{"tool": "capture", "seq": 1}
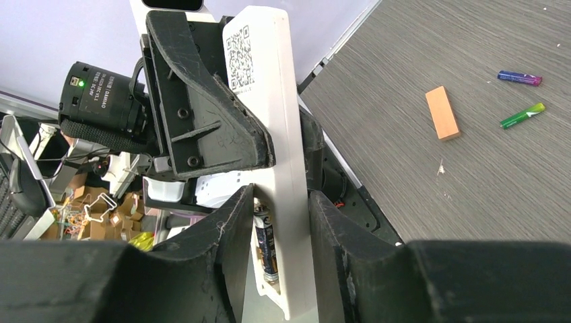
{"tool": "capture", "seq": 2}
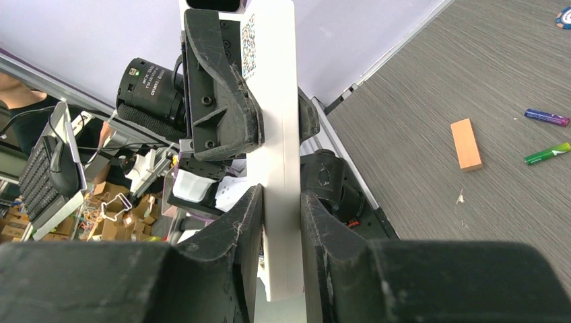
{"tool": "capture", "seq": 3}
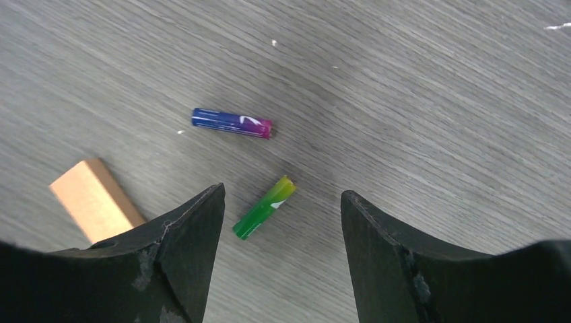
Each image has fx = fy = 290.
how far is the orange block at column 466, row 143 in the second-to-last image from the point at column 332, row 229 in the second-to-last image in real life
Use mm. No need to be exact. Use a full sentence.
The 3D distance between the point at column 332, row 229 in the second-to-last image and the orange block at column 466, row 143 in the second-to-last image comes to 392mm.
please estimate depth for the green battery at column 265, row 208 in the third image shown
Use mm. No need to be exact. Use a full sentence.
Seen from the camera, the green battery at column 265, row 208 in the third image shown lies at a depth of 160mm.
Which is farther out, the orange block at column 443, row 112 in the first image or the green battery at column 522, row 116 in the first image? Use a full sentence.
Depth comparison of the orange block at column 443, row 112 in the first image and the green battery at column 522, row 116 in the first image: the farther is the orange block.
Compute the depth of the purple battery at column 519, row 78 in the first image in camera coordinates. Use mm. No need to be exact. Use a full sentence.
The camera is separated from the purple battery at column 519, row 78 in the first image by 344mm.
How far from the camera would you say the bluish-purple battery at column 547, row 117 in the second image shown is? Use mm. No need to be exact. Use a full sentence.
The z-distance from the camera to the bluish-purple battery at column 547, row 117 in the second image shown is 351mm.
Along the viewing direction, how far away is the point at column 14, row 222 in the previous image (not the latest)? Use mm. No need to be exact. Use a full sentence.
The distance between the lens and the point at column 14, row 222 in the previous image (not the latest) is 2998mm.
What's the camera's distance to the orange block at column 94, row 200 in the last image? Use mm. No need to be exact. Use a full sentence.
Measured from the camera, the orange block at column 94, row 200 in the last image is 158mm away.
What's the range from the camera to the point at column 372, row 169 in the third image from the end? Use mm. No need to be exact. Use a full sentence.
From where the picture was taken, the point at column 372, row 169 in the third image from the end is about 457mm away.
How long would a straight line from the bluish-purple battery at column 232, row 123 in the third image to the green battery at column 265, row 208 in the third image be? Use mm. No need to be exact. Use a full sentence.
The distance separating the bluish-purple battery at column 232, row 123 in the third image and the green battery at column 265, row 208 in the third image is roughly 49mm.
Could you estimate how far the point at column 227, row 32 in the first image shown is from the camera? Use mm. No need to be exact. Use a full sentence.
The z-distance from the camera to the point at column 227, row 32 in the first image shown is 143mm.
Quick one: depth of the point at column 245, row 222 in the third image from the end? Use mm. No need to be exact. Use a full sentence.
The range from the camera to the point at column 245, row 222 in the third image from the end is 115mm.
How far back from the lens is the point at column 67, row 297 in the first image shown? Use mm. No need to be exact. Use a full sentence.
Along the camera's viewing axis, the point at column 67, row 297 in the first image shown is 30mm out.
